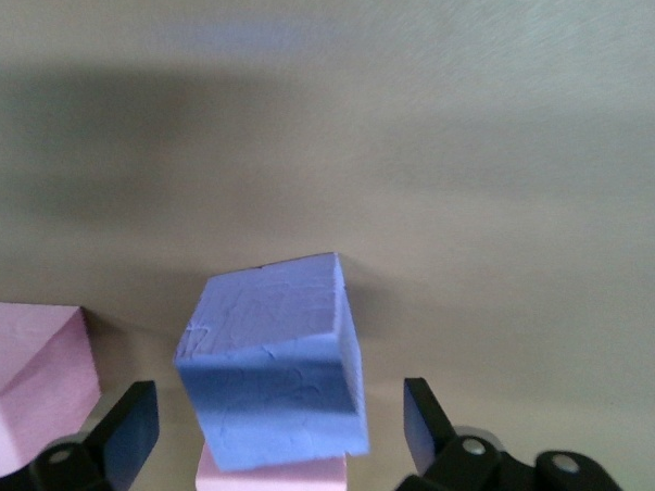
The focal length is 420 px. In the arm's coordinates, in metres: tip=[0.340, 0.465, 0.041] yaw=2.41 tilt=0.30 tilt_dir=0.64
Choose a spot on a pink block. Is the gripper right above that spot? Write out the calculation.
Pink block: at (28, 376)
Going straight down, the gripper lands at: (282, 385)
Error right in the image ≈ -0.102 m
Error up in the image ≈ 0.001 m
Image right, in the arm's axes = (cos(yaw), sin(yaw)) = (cos(2.41), sin(2.41)) = (-0.744, 0.668)
Image up, in the arm's axes = (-sin(yaw), cos(yaw)) = (-0.668, -0.744)
Move = error right × image right + error up × image up = -0.102 × (-0.744, 0.668) + 0.001 × (-0.668, -0.744) = (0.075, -0.069) m
Target = tip + move = (0.340, 0.465) + (0.075, -0.069) = (0.415, 0.396) m
Distance to move = √(0.075² + (-0.069)²) = 0.102 m
Lined up (within 0.02 m)? 0.102 ≥ 0.02, so no
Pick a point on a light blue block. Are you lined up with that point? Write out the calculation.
Light blue block: at (267, 357)
Going straight down, the gripper lands at: (282, 385)
Error right in the image ≈ -0.002 m
Error up in the image ≈ 0.029 m
Image right, in the arm's axes = (cos(yaw), sin(yaw)) = (cos(2.41), sin(2.41)) = (-0.744, 0.668)
Image up, in the arm's axes = (-sin(yaw), cos(yaw)) = (-0.668, -0.744)
Move = error right × image right + error up × image up = -0.002 × (-0.744, 0.668) + 0.029 × (-0.668, -0.744) = (-0.018, -0.023) m
Target = tip + move = (0.340, 0.465) + (-0.018, -0.023) = (0.322, 0.442) m
Distance to move = √((-0.018)² + (-0.023)²) = 0.029 m
Lined up (within 0.02 m)? 0.029 ≥ 0.02, so no
